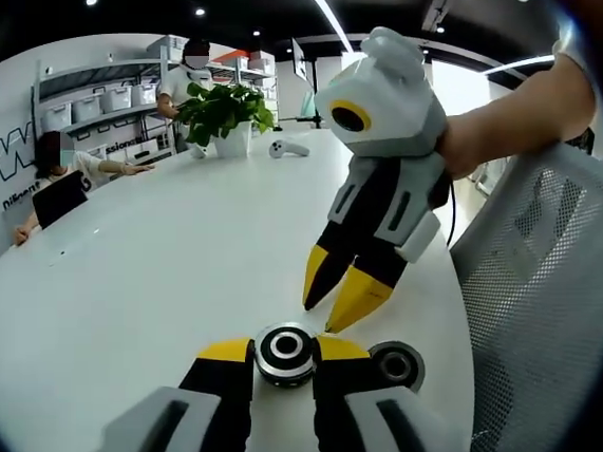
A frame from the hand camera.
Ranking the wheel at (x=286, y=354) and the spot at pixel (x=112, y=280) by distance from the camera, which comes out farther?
the spot at pixel (x=112, y=280)

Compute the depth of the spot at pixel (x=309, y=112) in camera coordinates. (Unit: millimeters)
1971 millimeters

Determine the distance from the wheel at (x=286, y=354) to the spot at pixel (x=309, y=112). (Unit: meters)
2.203 meters

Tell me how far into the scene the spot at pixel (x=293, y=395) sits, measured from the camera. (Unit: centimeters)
10.5 centimeters

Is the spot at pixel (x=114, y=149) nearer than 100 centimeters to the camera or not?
no

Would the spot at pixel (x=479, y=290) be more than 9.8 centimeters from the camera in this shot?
yes

